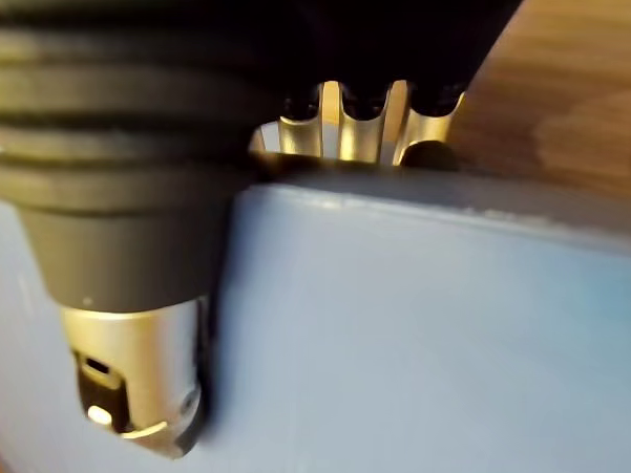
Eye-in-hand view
Depth to the spot at pixel 558,124, please. Use cm. Around 12 cm
Please tell me the depth of the spot at pixel 447,318 as seen from the camera. Use cm. Around 6 cm
Tell me how far into the scene the spot at pixel 55,159 sits, measured from the camera. Use cm. Around 5 cm
Need depth of the spot at pixel 544,191 from the camera. Use cm. Around 7 cm
What's the z-distance of the spot at pixel 245,335 from the camera in cm? Around 8 cm
depth from camera for the spot at pixel 176,281
Use cm. Around 6 cm
Say the depth of the spot at pixel 343,286. Use cm. Around 7 cm
